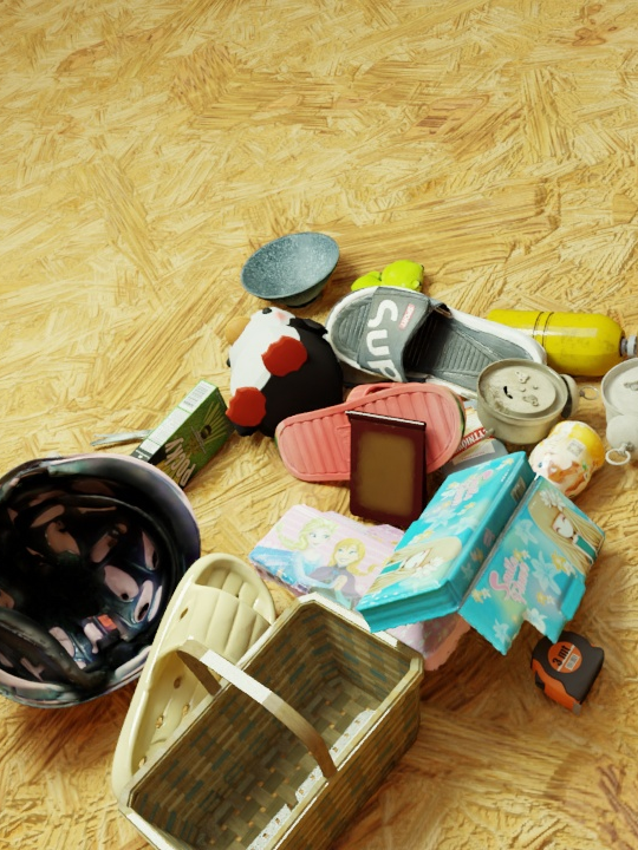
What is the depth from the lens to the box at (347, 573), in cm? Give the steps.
Opposite edges: (277, 520), (469, 629)
Real span across the line of sight ≈ 21.0 cm
Span in pixels = √((469 − 277)² + (629 − 520)²) = 221 px
Focal length ≈ 1080 px
Distance from the camera = focal length × real span ÷ span in pixels = 1080 × 21.0 ÷ 221 = 102.6 cm
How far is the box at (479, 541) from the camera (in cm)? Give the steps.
Opposite edges: (512, 453), (389, 629)
Real span across the line of sight ≈ 18.6 cm
Span in pixels = √((512 − 389)² + (629 − 453)²) = 215 px
Distance from the camera = focal length × real span ÷ span in pixels = 1080 × 18.6 ÷ 215 = 93.4 cm
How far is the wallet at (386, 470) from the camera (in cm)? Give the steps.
Opposite edges: (387, 416), (387, 524)
Real span across the line of sight ≈ 11.2 cm
Span in pixels = 524 − 416 = 108 px
Distance from the camera = focal length × real span ÷ span in pixels = 1080 × 11.2 ÷ 108 = 112.0 cm
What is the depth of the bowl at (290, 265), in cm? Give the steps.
Opposite edges: (242, 268), (335, 268)
Real span across the line of sight ≈ 12.3 cm
Span in pixels = 335 − 242 = 93 px
Distance from the camera = focal length × real span ÷ span in pixels = 1080 × 12.3 ÷ 93 = 142.8 cm
